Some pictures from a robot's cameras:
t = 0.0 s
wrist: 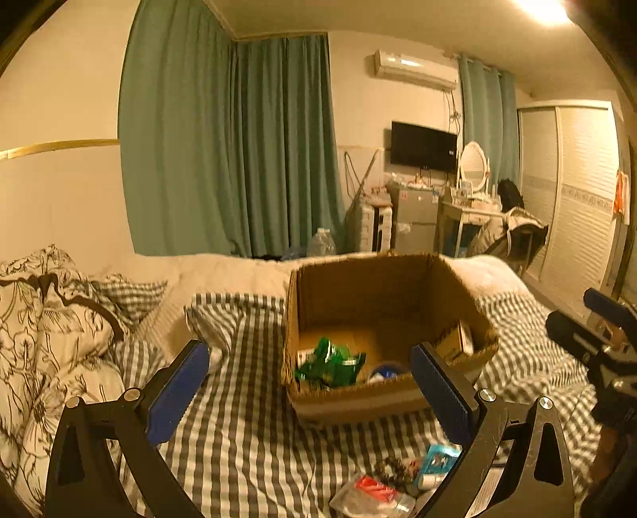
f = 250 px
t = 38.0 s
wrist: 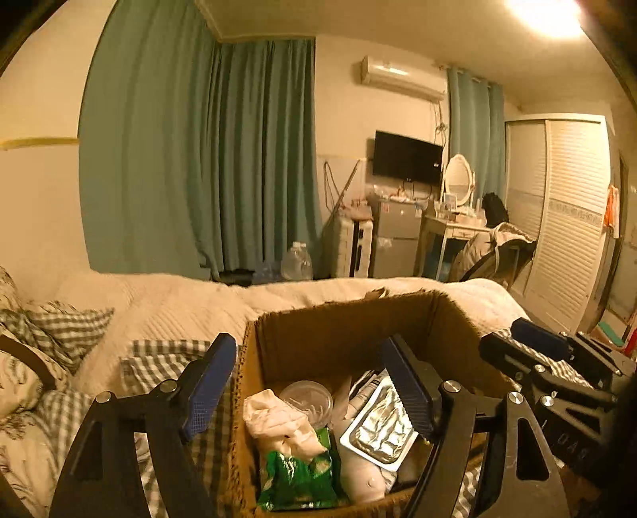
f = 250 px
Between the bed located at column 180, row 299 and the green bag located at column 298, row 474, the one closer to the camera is the green bag.
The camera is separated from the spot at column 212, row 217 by 2059 millimeters.
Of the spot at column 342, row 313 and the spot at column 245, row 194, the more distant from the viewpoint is the spot at column 245, row 194.
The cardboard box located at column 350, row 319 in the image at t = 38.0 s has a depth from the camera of 306 millimeters.
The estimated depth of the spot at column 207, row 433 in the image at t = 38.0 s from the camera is 231 millimeters.
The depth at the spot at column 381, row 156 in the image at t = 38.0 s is 1949 millimeters.
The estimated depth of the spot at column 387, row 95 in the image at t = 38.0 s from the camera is 1769 millimeters.
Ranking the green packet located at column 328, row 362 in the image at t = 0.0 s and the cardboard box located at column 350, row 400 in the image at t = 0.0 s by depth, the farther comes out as the green packet.
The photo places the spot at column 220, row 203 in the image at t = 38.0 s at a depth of 2093 millimeters.
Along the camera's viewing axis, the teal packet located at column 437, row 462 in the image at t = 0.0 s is 212 millimeters out.
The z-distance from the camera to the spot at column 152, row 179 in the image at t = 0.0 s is 892 millimeters.
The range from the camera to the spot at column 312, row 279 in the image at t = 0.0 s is 419 millimeters.
